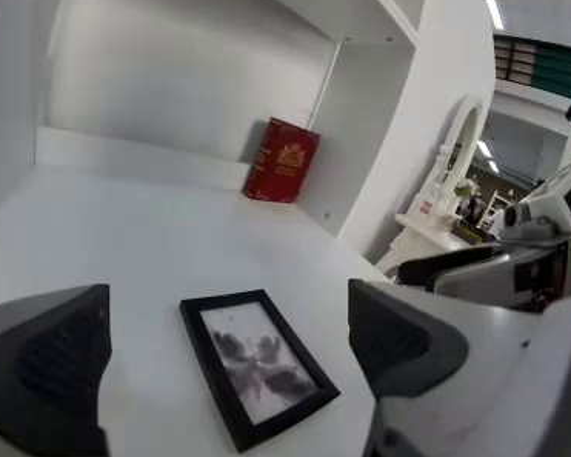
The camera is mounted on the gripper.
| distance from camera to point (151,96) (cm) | 39.7 |
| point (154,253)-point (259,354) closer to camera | point (259,354) |
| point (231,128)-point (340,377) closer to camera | point (340,377) |
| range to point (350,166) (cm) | 58.0 |
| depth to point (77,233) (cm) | 23.2 |
